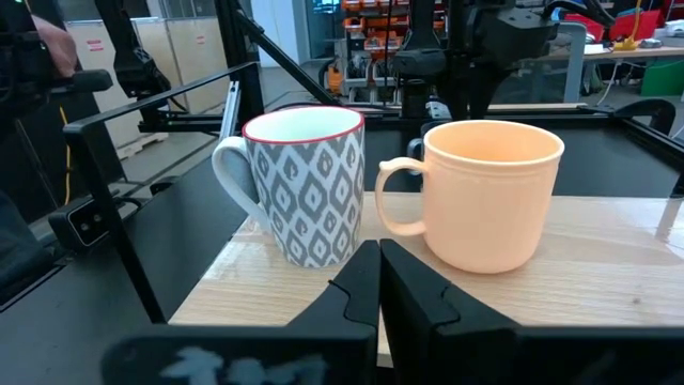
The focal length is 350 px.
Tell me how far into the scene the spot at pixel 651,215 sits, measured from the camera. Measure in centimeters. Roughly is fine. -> 30 centimeters
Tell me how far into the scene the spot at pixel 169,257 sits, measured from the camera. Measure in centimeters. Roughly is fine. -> 36 centimeters
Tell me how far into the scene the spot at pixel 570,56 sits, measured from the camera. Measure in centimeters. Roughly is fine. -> 114 centimeters
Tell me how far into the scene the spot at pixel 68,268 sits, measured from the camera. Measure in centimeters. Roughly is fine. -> 35 centimeters
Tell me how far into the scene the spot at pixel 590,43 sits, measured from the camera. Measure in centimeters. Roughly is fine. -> 201 centimeters
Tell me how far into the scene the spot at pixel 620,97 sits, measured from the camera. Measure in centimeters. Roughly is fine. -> 338 centimeters
